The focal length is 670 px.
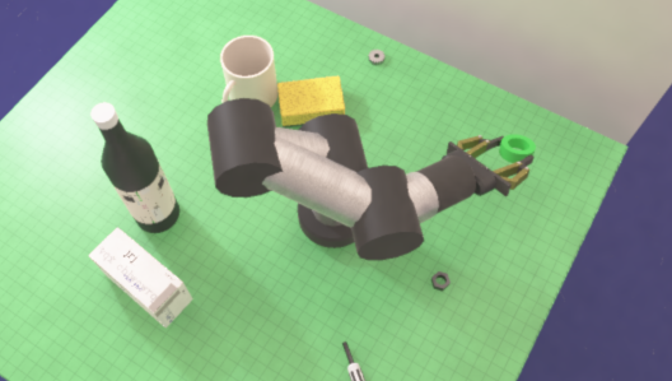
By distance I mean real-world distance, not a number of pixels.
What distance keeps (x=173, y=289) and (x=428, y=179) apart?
1.316 ft

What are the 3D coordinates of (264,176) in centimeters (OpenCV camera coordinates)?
(-9.2, -1.8, 85.3)

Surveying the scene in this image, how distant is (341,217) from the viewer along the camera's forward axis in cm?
87.8

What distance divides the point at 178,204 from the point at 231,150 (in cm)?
33.5

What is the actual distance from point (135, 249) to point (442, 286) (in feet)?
1.554

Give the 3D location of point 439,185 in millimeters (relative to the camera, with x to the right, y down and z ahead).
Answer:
(140, -7, 917)

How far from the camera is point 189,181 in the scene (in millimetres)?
1147

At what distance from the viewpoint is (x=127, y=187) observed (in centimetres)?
95.6

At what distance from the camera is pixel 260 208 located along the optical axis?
3.687ft

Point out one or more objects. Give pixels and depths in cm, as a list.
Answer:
- sponge [309,100]: 117.7 cm
- mug [248,63]: 121.7 cm
- bottle [135,173]: 93.5 cm

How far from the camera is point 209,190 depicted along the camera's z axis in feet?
3.737

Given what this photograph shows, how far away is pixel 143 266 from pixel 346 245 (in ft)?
1.051

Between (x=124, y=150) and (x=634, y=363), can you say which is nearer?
(x=124, y=150)

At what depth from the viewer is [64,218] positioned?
3.654 feet

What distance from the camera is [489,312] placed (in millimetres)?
1044

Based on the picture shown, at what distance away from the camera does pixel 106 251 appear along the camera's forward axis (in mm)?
1002
